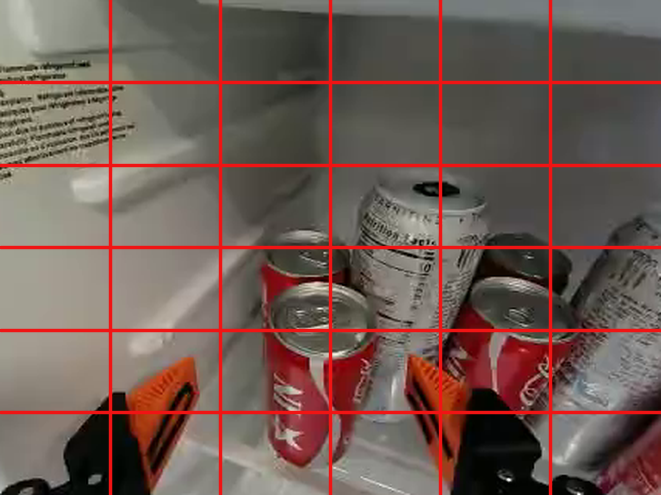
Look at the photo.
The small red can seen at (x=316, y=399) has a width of 2 in.
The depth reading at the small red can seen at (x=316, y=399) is 7 in.
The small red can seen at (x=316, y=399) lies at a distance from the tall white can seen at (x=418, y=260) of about 3 in.
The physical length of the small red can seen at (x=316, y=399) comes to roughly 4 in.
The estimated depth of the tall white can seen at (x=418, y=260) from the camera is 7 in.
